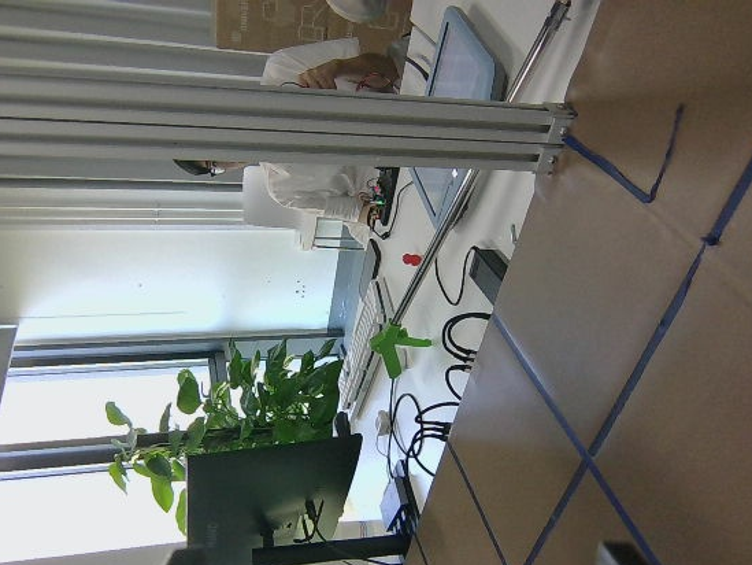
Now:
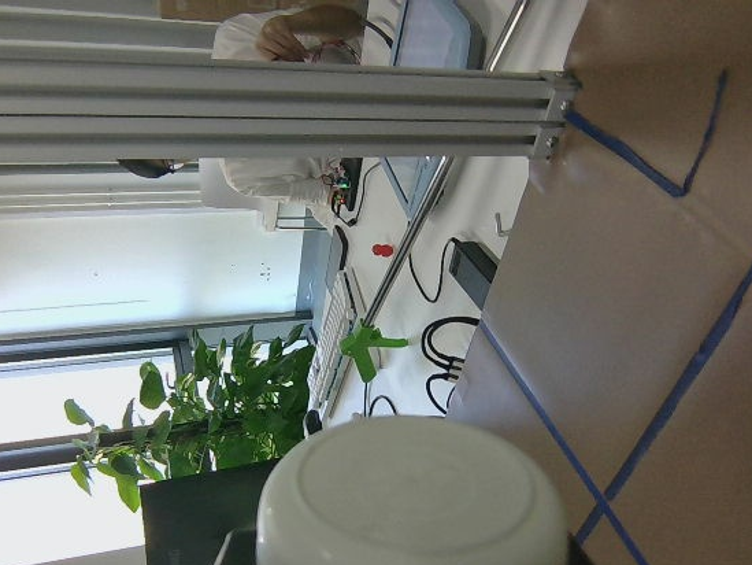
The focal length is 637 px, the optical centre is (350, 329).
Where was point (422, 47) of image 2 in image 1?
[453, 80]
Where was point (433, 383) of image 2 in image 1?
[451, 373]
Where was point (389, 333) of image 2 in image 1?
[415, 334]
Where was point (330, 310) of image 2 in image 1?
[362, 316]
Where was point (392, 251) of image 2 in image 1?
[420, 260]
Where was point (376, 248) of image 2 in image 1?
[405, 258]
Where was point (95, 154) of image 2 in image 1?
[191, 157]
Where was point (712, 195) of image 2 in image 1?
[671, 201]
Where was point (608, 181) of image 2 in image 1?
[596, 192]
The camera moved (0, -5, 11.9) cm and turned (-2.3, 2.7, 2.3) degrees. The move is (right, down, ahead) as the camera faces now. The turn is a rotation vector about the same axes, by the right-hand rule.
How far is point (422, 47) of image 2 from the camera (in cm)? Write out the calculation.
In image 1: (453, 80)
Lens distortion: small
Corrected for the turn = (453, 80) rotated by (2.3, -2.7, -2.3) degrees = (413, 48)
Parallax in x = 413 - 422 = -9 px, too small to triangulate
Estimated depth: about 86.3 cm
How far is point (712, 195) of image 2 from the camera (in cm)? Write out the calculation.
In image 1: (671, 201)
Lens distortion: small
Corrected for the turn = (671, 201) rotated by (2.3, -2.7, -2.3) degrees = (631, 165)
Parallax in x = 631 - 712 = -81 px
Pixels from centre = 631 - 350 = 281 px
Depth = (focal length * move right - pixels from centre * move ahead) / parallax = (637 * 0 - 281 * 11.9) / (-81) = (0 - 3343.9) / (-81) = -3343.9 / (-81) = 41.3 cm
